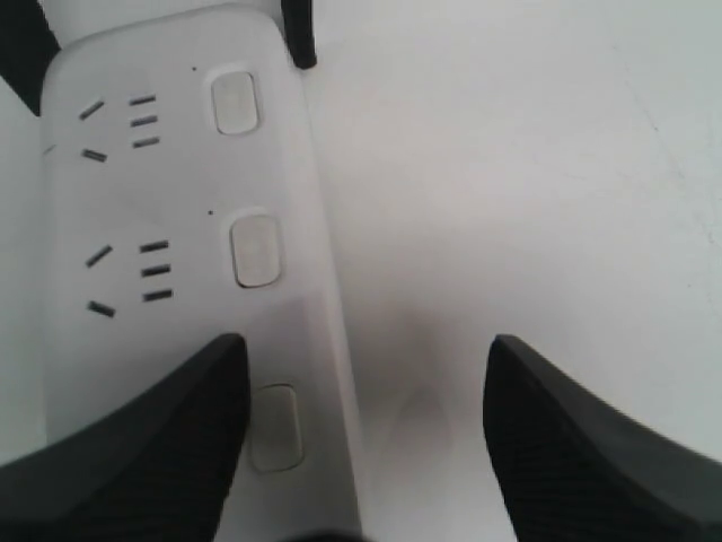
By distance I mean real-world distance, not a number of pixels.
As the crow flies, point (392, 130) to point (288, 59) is 37 mm.
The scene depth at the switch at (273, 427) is 122 mm.
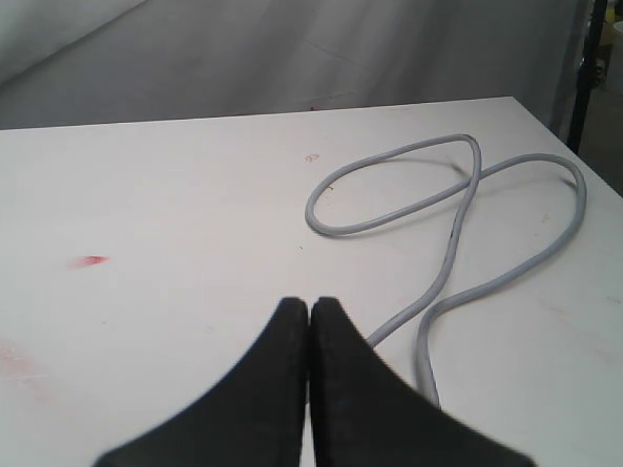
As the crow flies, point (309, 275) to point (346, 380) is 326 mm.
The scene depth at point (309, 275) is 407 mm.
